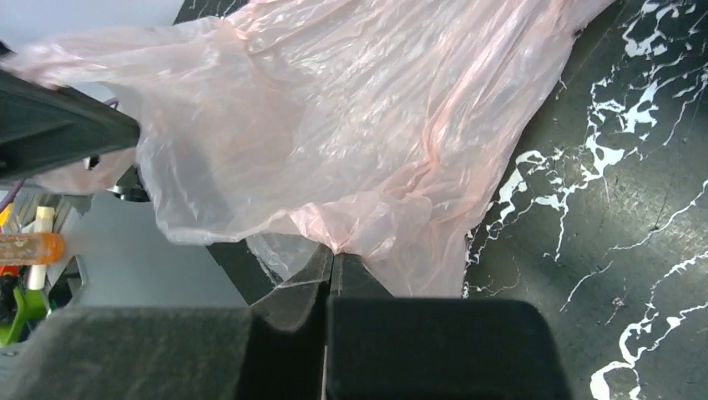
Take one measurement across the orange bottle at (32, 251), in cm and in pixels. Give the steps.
Real span: about 6.1 cm
Opposite edges: (32, 233), (32, 264)
Apparent span = 264 - 233 = 31 px
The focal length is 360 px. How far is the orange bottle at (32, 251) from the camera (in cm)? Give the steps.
Distance from the camera = focal length * real span / apparent span = 360 * 6.1 / 31 = 70.8 cm
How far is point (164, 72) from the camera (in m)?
0.249
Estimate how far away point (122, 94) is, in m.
0.232
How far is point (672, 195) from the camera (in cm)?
25.1
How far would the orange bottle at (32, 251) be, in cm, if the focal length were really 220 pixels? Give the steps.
Distance from the camera = focal length * real span / apparent span = 220 * 6.1 / 31 = 43.3 cm
